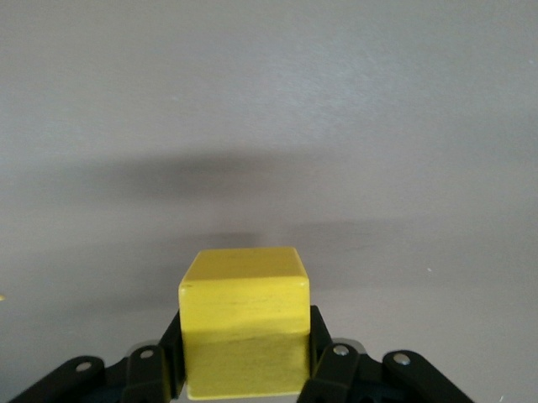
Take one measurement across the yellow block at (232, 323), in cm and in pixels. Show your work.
Real size ≈ 4.9 cm
Opposite edges: (182, 325), (309, 320)
Size in the image = sqrt((309 - 182)^2 + (325 - 320)^2) = 127 px
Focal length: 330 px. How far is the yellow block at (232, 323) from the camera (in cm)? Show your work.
Distance = focal length * real size / size in the image = 330 * 4.9 / 127 = 12.7 cm
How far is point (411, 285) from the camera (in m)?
0.234
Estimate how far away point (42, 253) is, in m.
0.228
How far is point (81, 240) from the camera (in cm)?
22.6
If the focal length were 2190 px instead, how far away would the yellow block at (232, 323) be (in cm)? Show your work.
Distance = focal length * real size / size in the image = 2190 * 4.9 / 127 = 84.5 cm
